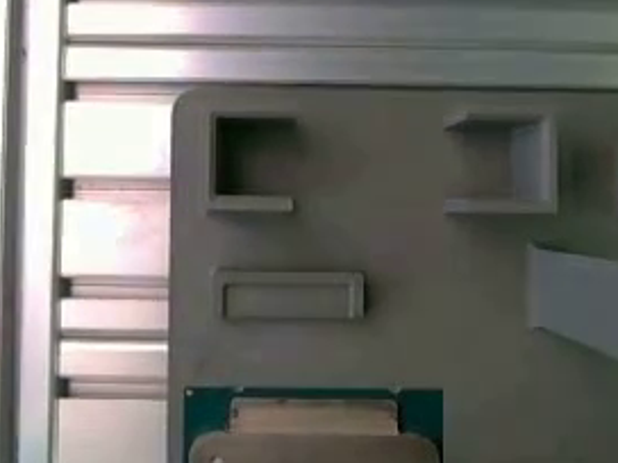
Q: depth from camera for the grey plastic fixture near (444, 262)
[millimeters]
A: 362mm.
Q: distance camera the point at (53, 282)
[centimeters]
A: 36.1cm.
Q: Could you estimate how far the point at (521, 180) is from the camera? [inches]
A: 13.8in.
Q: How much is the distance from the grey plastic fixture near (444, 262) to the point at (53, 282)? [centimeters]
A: 15.6cm.
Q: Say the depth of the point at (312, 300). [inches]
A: 13.6in.
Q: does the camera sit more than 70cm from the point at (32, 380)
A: No.
